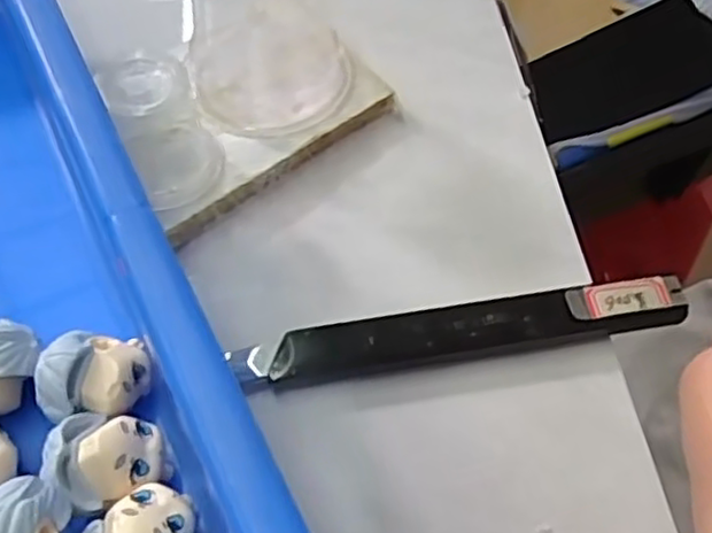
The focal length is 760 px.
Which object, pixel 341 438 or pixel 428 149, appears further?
pixel 428 149

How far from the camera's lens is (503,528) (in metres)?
0.193

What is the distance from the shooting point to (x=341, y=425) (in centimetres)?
20.8

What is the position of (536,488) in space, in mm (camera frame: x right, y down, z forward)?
(47, 58, 199)

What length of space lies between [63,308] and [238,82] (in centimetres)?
10.1

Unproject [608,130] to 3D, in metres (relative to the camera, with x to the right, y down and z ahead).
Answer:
(0.176, -0.095, 0.529)

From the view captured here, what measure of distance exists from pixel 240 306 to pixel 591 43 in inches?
17.40

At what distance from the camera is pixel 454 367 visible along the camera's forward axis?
0.219m

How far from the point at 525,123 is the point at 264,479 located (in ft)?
0.593

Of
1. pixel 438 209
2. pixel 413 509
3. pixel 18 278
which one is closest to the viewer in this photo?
pixel 413 509

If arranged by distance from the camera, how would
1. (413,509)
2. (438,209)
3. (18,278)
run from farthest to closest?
(438,209)
(18,278)
(413,509)

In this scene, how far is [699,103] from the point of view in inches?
21.43

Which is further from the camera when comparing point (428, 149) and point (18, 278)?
point (428, 149)

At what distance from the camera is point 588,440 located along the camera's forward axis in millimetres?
206

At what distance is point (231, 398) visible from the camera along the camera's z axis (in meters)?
0.147

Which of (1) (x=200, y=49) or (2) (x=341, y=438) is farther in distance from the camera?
(1) (x=200, y=49)

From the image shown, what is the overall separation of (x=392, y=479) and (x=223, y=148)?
0.121 m

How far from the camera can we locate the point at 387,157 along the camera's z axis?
0.863 ft

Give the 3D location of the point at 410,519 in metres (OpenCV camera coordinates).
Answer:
(0.014, 0.065, 0.194)

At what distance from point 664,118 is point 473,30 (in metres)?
0.289

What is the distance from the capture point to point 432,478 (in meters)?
0.200

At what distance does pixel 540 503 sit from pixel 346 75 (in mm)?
159

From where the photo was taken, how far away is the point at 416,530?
0.192 meters
